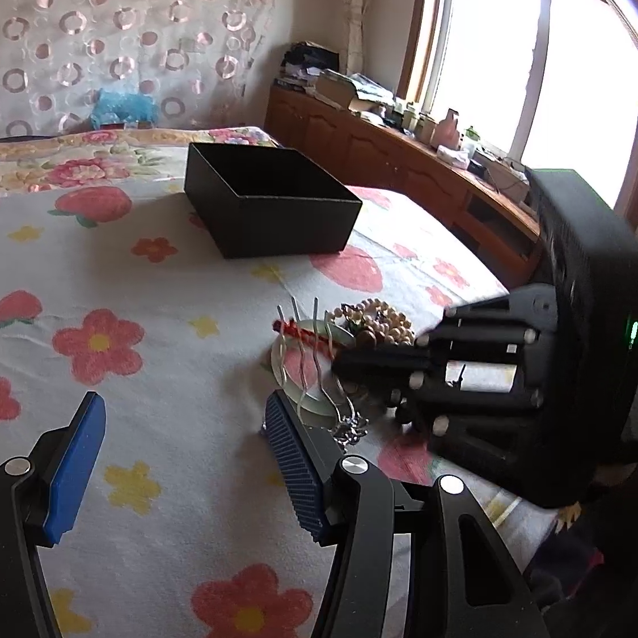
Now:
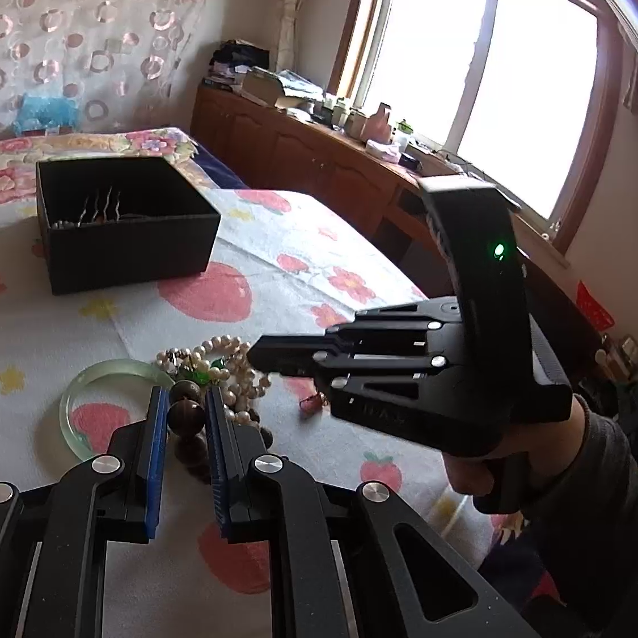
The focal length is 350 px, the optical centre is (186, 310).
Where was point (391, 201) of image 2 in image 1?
[461, 206]
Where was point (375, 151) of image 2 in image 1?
[446, 157]
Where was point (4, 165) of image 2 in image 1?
[91, 155]
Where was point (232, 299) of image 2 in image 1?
[367, 275]
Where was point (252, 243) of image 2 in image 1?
[371, 232]
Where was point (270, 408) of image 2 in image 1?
hidden
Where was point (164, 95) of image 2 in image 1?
[239, 95]
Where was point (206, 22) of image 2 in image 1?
[276, 24]
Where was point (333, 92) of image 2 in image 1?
[403, 97]
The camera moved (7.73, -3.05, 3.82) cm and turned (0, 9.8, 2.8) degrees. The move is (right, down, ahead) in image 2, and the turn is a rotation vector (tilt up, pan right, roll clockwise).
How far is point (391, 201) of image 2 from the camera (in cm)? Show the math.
In image 1: (461, 206)
Lens distortion: too large to triangulate
Depth by eye ≈ 113.7 cm
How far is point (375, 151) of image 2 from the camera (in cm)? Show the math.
In image 1: (446, 157)
Lens distortion: too large to triangulate
Depth by eye ≈ 117.2 cm
